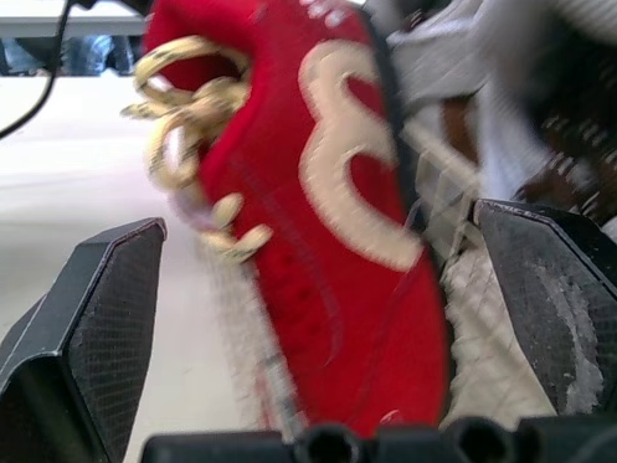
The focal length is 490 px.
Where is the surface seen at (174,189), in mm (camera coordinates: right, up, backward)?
(-36, 11, -127)

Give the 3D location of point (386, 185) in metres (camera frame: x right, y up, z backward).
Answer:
(0.021, 0.013, -0.135)

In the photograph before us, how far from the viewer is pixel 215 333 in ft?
0.909

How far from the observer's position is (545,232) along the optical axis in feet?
0.264

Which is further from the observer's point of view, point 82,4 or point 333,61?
point 82,4

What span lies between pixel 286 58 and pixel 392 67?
0.038 meters

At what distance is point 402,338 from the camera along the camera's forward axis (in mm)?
133

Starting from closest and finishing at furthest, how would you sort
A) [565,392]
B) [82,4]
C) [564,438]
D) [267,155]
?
[564,438], [565,392], [267,155], [82,4]

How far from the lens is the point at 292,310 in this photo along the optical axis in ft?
0.414

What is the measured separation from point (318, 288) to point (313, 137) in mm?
39

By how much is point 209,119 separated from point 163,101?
0.051 feet

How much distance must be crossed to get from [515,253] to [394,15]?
4.31 inches

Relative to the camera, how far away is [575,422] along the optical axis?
0.054 m

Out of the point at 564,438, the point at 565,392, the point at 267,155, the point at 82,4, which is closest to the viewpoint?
the point at 564,438

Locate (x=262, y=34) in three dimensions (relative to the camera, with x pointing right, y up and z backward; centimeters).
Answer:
(-1.2, 5.1, -12.2)

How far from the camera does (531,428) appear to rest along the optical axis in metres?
0.054

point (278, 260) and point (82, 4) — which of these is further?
point (82, 4)

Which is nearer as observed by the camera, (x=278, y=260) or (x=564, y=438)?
(x=564, y=438)

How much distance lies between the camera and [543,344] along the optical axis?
0.276 feet

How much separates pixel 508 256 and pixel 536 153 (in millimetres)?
31

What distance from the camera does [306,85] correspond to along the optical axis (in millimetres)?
124

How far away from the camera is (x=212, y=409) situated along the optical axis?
235mm

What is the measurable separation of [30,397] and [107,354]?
13mm
